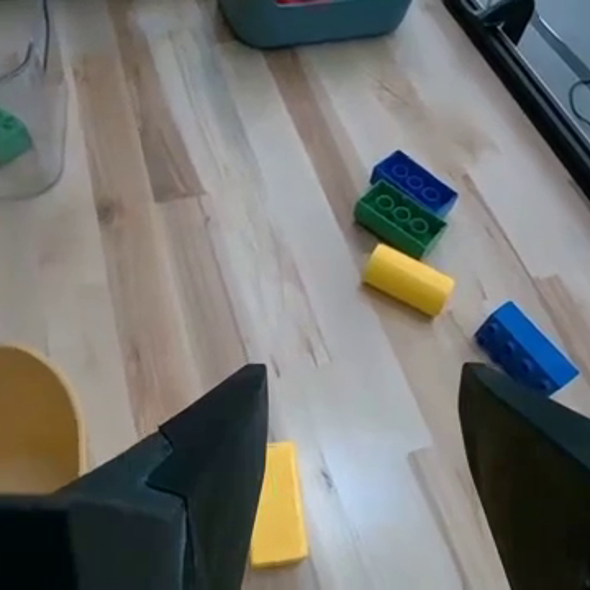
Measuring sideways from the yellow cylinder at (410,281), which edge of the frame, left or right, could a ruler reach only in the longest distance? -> left
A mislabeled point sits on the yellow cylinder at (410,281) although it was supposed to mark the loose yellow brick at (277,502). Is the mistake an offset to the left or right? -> right
